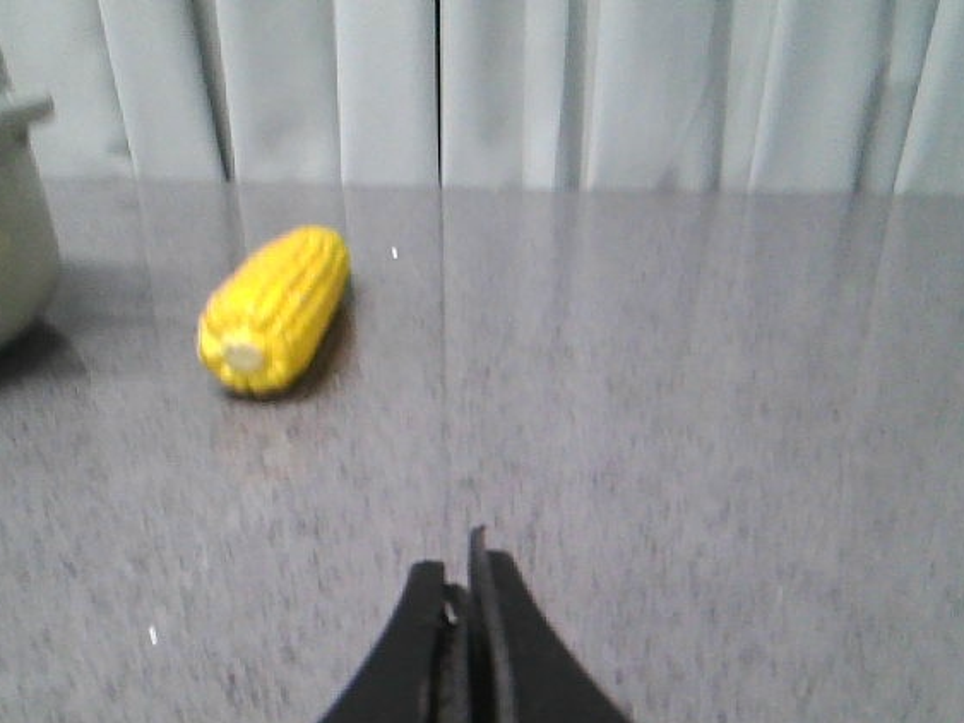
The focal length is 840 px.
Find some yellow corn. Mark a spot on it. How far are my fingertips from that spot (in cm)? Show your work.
Where the fingertips would meet: pixel (470, 622), depth ≈ 11.7 cm
Yellow corn: pixel (266, 321), depth ≈ 36.3 cm
Forward = object depth - fingertip depth = 36.3 - 11.7 = 24.6 cm
Right of the fingertips ≈ -8.1 cm
Down from the fingertips ≈ -6.2 cm
Total distance = √(forward² + right² + down²) = √(24.6² + (-8.1)² + (-6.2)²) = 26.6 cm
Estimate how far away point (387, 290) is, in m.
0.52
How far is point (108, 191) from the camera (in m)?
0.75
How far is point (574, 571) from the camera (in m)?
0.27
